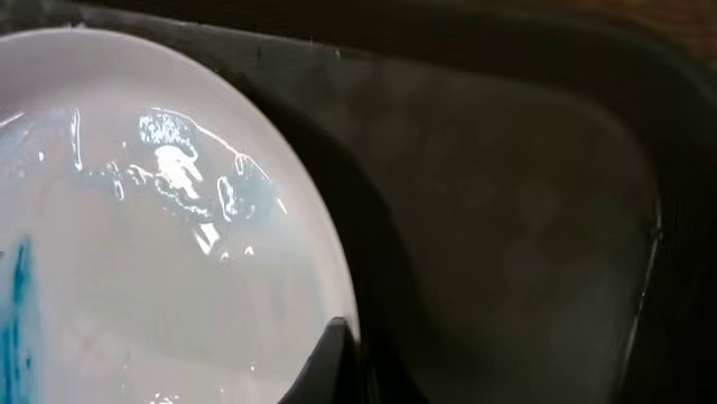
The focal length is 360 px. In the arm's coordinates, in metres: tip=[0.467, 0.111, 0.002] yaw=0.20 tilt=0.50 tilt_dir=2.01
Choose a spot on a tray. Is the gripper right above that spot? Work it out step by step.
Tray: pixel (505, 202)
Where the gripper would land: (359, 323)
Gap right in the picture: about 0.041 m
Gap up in the picture: about 0.036 m
Picture right, in the arm's axes = (cos(yaw), sin(yaw)) = (cos(0.20), sin(0.20)) = (0.980, 0.199)
Picture up, in the arm's axes = (-sin(yaw), cos(yaw)) = (-0.199, 0.980)
Move = gap right * picture right + gap up * picture up = 0.041 * (0.980, 0.199) + 0.036 * (-0.199, 0.980) = (0.033, 0.043) m
New position = tip + move = (0.467, 0.111) + (0.033, 0.043) = (0.500, 0.154) m
Length of the move = sqrt(0.033^2 + 0.043^2) = 0.054 m
Lined up (within 0.02 m)? 0.054 >= 0.02, so no
